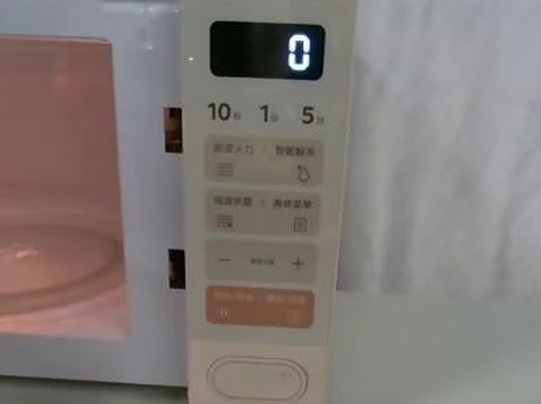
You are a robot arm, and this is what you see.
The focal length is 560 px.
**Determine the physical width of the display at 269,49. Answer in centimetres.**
2.4 cm.

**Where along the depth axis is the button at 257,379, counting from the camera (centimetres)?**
32.2 cm.

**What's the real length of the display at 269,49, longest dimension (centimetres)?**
5.2 cm.

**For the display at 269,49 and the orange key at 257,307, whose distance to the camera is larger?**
The orange key.

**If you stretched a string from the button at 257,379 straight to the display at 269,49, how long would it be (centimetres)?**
17.7 cm.

